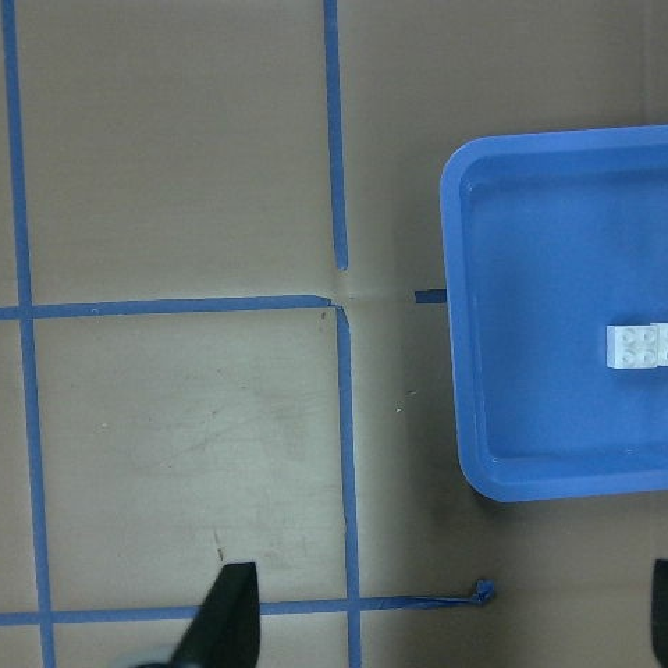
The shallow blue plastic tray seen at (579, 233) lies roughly 15 in from the fingertips.
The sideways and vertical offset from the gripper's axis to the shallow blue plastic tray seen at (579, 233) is 5 in to the right and 4 in up.
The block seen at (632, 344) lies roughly 14 in from the fingertips.
